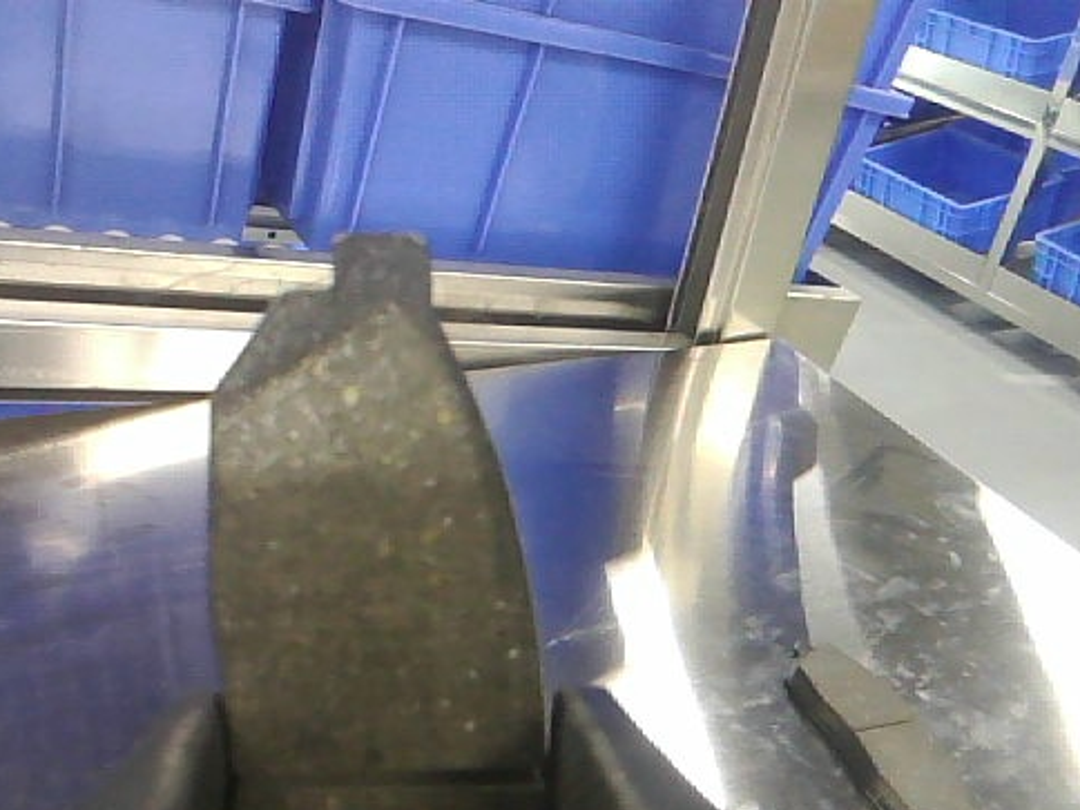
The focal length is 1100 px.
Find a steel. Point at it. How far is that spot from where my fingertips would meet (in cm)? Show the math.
Where the fingertips would meet: pixel (391, 763), depth ≈ 12.0 cm
Steel: pixel (799, 56), depth ≈ 68.3 cm
Forward = object depth - fingertip depth = 68.3 - 12.0 = 56.3 cm
Right of the fingertips ≈ 25.1 cm
Down from the fingertips ≈ -29.4 cm
Distance = √(forward² + right² + down²) = √(56.3² + 25.1² + (-29.4)²) = 68.3 cm
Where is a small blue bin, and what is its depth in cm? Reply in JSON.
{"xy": [74, 112], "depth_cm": 68.3}
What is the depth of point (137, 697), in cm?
44.7
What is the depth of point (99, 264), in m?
0.642
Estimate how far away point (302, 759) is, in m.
0.111
